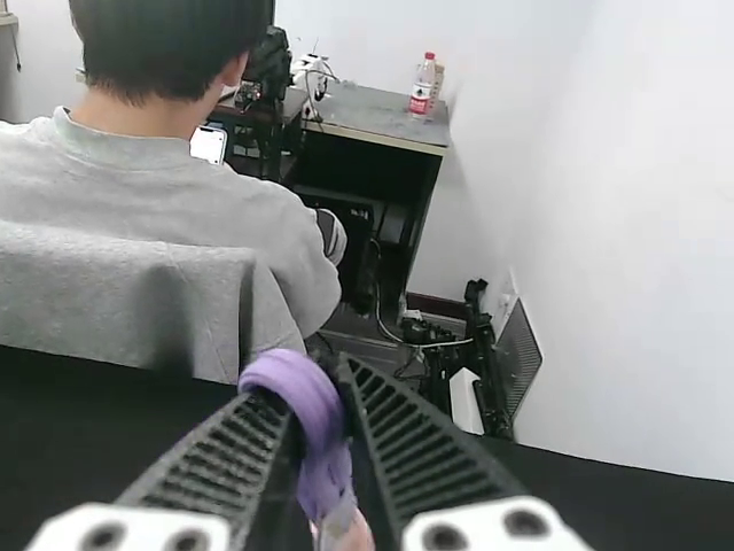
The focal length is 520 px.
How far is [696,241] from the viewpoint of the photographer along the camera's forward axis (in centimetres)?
76.6

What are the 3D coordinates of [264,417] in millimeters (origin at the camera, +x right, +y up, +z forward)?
(-19, -30, 107)

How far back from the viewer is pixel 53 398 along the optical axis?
51.5 centimetres

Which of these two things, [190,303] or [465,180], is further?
[465,180]

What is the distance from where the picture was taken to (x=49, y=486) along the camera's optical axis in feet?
1.446

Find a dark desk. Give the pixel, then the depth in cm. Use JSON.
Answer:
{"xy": [379, 121], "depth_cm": 165.7}

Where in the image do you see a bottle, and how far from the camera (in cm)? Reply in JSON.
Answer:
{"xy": [427, 84], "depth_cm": 168.7}

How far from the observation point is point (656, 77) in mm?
974

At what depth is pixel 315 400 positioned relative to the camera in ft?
0.376

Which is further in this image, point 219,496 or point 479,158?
point 479,158

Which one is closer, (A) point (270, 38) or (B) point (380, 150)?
(A) point (270, 38)

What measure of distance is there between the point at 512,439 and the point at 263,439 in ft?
4.222

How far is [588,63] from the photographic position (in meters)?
1.332

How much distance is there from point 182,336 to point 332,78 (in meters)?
1.463

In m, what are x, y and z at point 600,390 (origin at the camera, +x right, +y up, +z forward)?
(0.445, -0.223, 0.960)

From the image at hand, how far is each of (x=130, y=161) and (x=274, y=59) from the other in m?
0.695

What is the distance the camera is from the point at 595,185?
1.148 m

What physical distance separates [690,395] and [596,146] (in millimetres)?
662

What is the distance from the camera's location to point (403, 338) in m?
1.882
